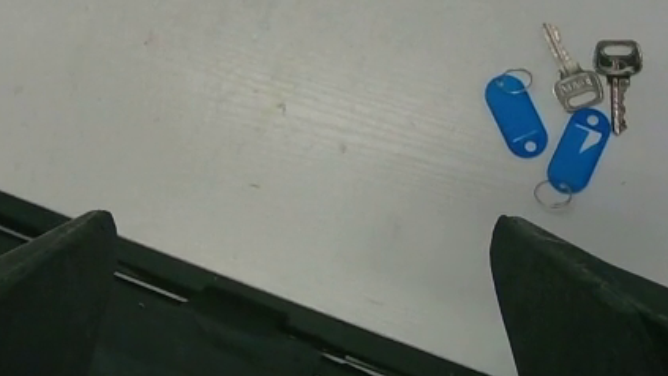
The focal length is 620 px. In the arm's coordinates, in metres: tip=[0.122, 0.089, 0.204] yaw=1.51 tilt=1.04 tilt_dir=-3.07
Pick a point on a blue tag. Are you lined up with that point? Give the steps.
Blue tag: pixel (509, 100)
Spot straight below the gripper: (387, 235)
Gap right in the image: about 0.069 m
Gap up in the image: about 0.074 m
Image right, in the arm's axes = (cos(yaw), sin(yaw)) = (cos(1.51), sin(1.51)) = (0.061, 0.998)
Image up, in the arm's axes = (-sin(yaw), cos(yaw)) = (-0.998, 0.061)
Move = gap right * image right + gap up * image up = 0.069 * (0.061, 0.998) + 0.074 * (-0.998, 0.061) = (-0.070, 0.073) m
New position = tip + move = (0.122, 0.089) + (-0.070, 0.073) = (0.052, 0.162) m
Length of the move = sqrt((-0.070)^2 + 0.073^2) = 0.101 m
Lined up (within 0.02 m)? 0.101 >= 0.02, so no
